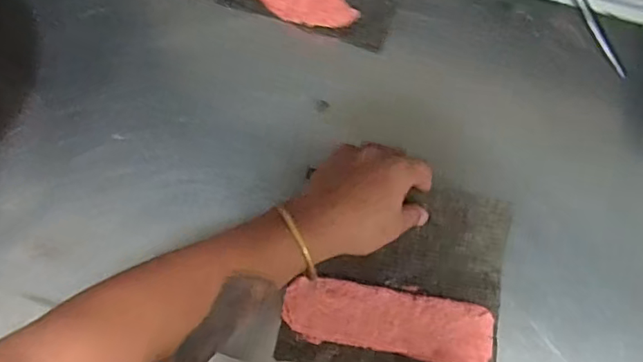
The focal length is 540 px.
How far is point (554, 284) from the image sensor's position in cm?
132.4

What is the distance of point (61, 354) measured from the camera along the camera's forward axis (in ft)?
0.950

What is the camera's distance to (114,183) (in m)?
0.559

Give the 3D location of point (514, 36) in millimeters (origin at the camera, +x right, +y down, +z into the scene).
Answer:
(223, -166, 631)

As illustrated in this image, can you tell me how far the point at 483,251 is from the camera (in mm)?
527

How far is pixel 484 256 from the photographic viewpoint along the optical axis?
52.7cm

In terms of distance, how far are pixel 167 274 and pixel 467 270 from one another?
0.964 ft

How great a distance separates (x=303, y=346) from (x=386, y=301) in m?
0.087

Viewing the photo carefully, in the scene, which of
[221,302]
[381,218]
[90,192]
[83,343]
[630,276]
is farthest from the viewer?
[630,276]

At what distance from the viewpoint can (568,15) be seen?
24.15 inches

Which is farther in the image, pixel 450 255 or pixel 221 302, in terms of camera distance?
pixel 450 255

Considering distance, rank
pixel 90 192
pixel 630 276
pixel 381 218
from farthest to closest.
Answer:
pixel 630 276 > pixel 90 192 > pixel 381 218

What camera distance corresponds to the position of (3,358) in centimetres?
27.6

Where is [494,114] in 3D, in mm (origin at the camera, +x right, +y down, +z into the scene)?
(211, -80, 664)

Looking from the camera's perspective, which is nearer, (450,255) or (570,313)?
(450,255)

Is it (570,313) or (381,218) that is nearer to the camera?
(381,218)

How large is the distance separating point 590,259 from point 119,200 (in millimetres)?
1140

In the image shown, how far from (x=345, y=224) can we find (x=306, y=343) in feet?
0.448

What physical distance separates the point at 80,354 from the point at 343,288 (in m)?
0.266

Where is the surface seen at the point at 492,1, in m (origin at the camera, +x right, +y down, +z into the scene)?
(0.195, -0.204, 0.625)

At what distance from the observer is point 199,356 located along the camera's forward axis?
1.139ft

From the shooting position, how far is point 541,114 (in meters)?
0.656

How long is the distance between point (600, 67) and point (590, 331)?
2.816ft
